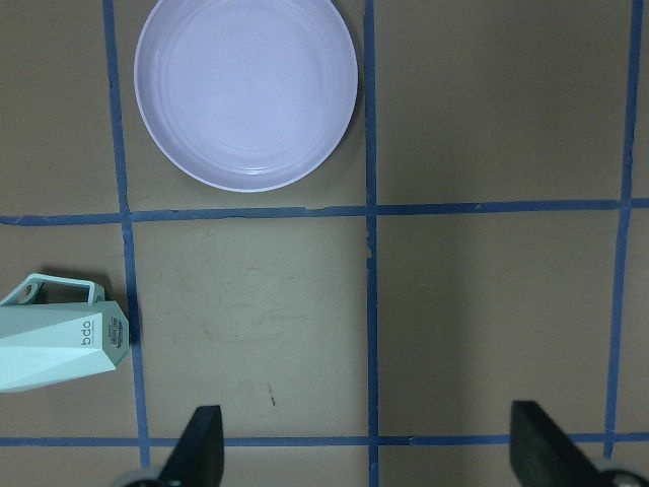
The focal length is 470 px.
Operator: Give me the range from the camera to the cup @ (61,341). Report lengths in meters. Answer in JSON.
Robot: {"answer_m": 0.413}
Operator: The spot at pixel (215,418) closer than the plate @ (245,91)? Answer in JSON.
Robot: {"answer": true}
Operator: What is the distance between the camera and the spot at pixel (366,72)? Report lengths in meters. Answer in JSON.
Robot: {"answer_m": 0.433}
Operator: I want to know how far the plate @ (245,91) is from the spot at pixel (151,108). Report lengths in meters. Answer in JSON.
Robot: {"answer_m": 0.086}
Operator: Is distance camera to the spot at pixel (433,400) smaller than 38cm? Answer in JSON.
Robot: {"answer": false}
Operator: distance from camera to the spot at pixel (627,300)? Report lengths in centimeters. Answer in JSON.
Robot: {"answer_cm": 45.8}
